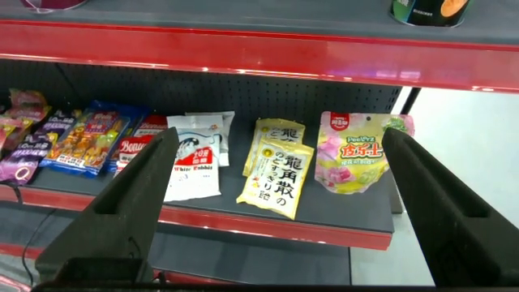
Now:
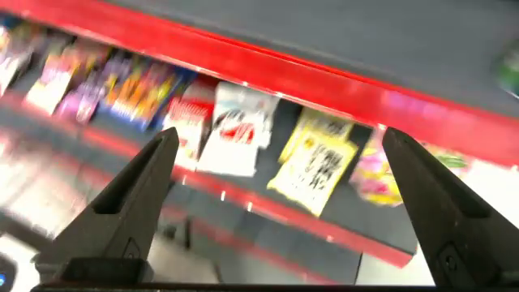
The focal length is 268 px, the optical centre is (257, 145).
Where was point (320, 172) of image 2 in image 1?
[284, 178]
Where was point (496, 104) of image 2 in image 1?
[397, 33]
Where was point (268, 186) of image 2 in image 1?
[238, 201]
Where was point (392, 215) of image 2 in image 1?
[365, 201]
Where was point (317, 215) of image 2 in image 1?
[292, 218]
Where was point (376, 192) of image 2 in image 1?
[341, 181]
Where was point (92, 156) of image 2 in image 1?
[42, 232]
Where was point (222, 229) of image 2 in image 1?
[203, 274]
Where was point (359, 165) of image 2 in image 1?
[318, 158]
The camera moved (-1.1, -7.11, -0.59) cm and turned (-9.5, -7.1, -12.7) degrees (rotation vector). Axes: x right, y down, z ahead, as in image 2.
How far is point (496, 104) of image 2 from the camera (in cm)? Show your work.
Match in image 1: (397, 33)
Lens distortion: small
With the camera's turn undone = (397, 33) rotated by (9.5, 7.1, 12.7) degrees = (488, 9)
Disparity in y = 9 - 104 = -95 px
Pixels from centre = 9 - 145 = -136 px
Depth = (focal length × move down - pixels from centre × move ahead) / disparity = (268 × (-7.11) - (-136) × (-0.59)) / (-95) = (-1905.48 - 80.24) / (-95) = -1985.72 / (-95) = 20.9 cm
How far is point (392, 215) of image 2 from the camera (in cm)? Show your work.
Match in image 1: (365, 201)
Lens distortion: small
With the camera's turn undone = (365, 201) rotated by (9.5, 7.1, 12.7) degrees = (391, 184)
Disparity in y = 184 - 215 = -31 px
Pixels from centre = 184 - 145 = 39 px
Depth = (focal length × move down - pixels from centre × move ahead) / disparity = (268 × (-7.11) - 39 × (-0.59)) / (-31) = (-1905.48 - (-23.01)) / (-31) = -1882.47 / (-31) = 60.7 cm
